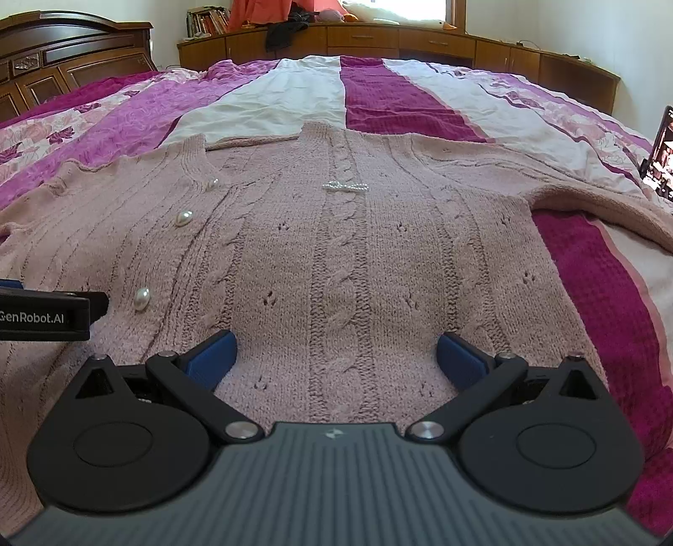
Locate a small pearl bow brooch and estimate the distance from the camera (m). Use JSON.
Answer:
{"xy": [345, 186], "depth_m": 0.238}

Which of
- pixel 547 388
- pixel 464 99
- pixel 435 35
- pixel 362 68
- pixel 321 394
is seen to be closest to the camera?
pixel 547 388

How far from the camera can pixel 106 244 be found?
17.7cm

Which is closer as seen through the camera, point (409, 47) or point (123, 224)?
point (123, 224)

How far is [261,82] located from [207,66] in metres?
1.77

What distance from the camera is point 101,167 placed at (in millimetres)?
341

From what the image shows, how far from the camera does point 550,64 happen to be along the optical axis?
1.53m

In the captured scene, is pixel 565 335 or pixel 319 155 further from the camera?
pixel 319 155

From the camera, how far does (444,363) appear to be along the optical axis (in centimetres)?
11.8

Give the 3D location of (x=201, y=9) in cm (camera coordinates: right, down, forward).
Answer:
(-113.5, -215.1, 183.5)

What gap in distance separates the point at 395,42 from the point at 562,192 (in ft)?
7.67

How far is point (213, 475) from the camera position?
0.04 metres

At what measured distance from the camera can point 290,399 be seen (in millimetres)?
112

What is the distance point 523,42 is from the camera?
6.464ft

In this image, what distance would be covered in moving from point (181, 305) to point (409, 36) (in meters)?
2.50

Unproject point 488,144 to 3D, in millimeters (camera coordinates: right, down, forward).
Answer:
(178, -136, 315)

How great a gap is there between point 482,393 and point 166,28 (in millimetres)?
2749

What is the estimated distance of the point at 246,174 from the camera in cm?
28.0
